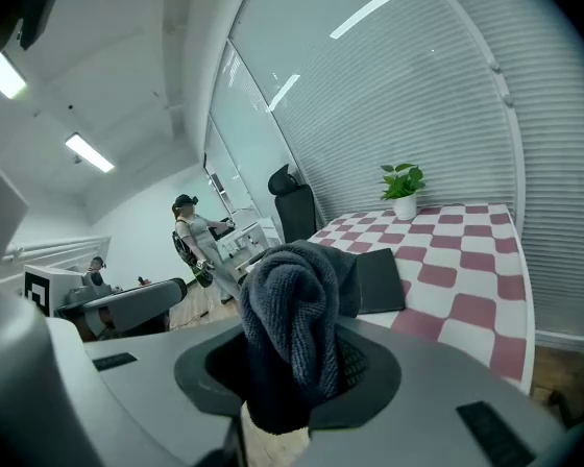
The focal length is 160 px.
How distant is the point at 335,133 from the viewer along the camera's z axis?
72.9 centimetres

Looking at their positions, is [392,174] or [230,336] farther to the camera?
[392,174]

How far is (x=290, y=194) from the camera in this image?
3.669 ft

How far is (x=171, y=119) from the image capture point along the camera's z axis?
7.473 ft

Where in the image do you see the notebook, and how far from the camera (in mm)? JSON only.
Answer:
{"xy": [381, 279], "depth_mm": 340}

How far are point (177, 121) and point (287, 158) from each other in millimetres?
3337

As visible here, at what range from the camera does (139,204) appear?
8.522ft

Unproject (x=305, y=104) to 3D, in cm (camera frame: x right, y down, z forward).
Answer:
(8.1, -73.1, 74.5)

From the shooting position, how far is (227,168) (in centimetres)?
209.2

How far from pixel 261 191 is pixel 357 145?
1.210m

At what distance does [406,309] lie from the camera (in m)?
0.252

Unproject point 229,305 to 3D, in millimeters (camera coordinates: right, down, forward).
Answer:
(-826, 978, 1907)

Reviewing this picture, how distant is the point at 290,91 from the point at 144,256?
4.052 meters

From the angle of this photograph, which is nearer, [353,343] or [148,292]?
[353,343]

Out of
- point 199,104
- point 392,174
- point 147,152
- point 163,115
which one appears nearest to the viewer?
point 392,174

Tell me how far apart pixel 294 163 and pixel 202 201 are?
3162 mm

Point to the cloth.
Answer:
(295, 316)

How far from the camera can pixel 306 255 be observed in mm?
93

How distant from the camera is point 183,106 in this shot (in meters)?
2.146
